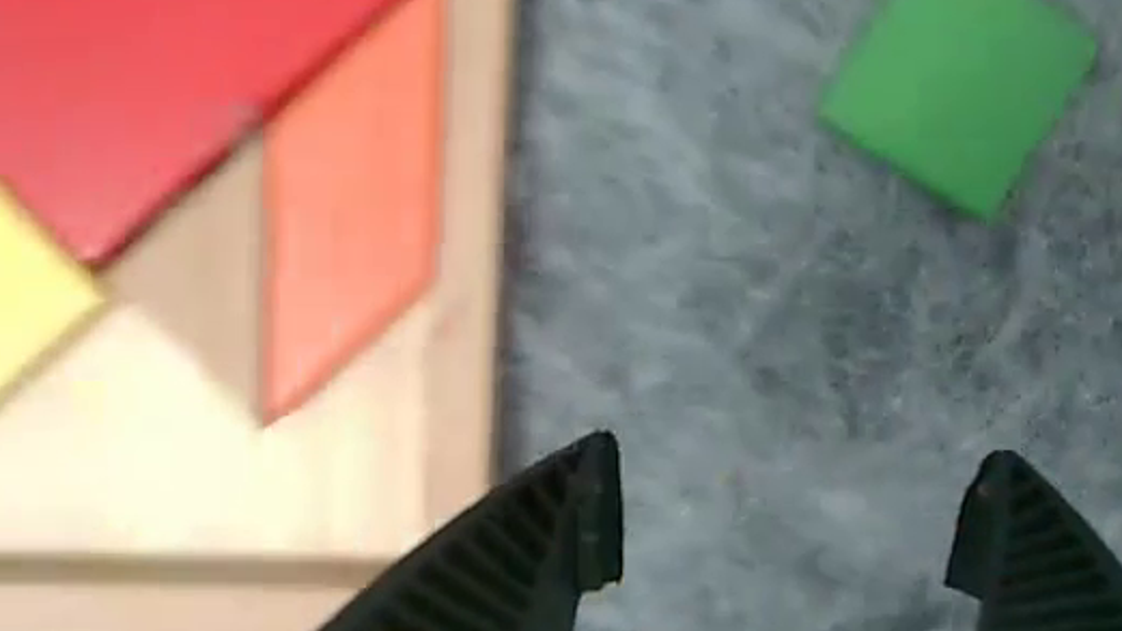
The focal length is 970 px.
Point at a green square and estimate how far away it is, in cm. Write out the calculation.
Location: (957, 80)
Opposite edges: (872, 20), (1046, 132)
Size in the image = √((1046 − 872)² + (132 − 20)²) = 207 px
Real size ≈ 3.6 cm
Depth = focal length × real size / size in the image = 970 × 3.6 / 207 = 16.9 cm
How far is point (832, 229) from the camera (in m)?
0.175
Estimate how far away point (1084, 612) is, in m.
0.095
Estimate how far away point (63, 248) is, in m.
0.155
